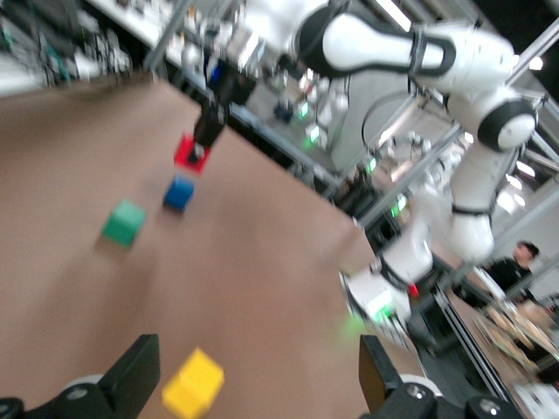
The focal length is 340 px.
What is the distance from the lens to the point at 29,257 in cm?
45.0

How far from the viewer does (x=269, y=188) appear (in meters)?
1.258

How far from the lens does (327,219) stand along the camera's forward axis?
1.421m

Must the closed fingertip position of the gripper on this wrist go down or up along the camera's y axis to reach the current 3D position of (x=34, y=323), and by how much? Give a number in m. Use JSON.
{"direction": "down", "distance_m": 0.066}

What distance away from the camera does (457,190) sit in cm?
82.2

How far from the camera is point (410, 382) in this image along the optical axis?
0.110m

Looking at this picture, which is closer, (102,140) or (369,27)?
(369,27)

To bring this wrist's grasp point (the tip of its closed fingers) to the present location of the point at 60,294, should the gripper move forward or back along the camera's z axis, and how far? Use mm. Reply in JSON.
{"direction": "forward", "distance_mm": 274}

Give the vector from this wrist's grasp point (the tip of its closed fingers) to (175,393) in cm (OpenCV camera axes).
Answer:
(-12.4, 16.3, 25.5)

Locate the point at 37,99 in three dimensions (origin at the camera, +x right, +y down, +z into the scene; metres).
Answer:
(-0.538, -0.251, 0.736)

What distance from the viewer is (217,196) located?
93.7 centimetres

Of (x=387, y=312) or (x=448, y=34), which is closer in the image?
(x=448, y=34)

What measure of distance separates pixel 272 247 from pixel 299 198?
50.9 centimetres

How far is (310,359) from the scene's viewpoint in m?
0.661

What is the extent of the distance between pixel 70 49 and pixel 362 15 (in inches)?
36.45

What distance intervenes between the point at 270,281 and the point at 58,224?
0.435 meters

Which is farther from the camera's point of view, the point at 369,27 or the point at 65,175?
the point at 65,175

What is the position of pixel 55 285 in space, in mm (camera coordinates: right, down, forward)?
(-300, 95, 444)

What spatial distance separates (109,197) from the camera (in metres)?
0.645

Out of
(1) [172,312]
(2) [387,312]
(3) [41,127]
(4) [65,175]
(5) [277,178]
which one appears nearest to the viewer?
(1) [172,312]

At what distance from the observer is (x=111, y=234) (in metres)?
0.566

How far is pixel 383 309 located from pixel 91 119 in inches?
36.09

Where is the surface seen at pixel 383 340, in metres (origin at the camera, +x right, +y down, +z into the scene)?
(0.277, 0.346, 0.920)

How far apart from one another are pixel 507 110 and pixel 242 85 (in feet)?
1.636

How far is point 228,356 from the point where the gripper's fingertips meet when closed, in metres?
0.418

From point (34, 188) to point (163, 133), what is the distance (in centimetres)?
51.6

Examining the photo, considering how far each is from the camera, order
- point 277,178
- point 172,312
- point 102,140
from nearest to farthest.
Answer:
1. point 172,312
2. point 102,140
3. point 277,178
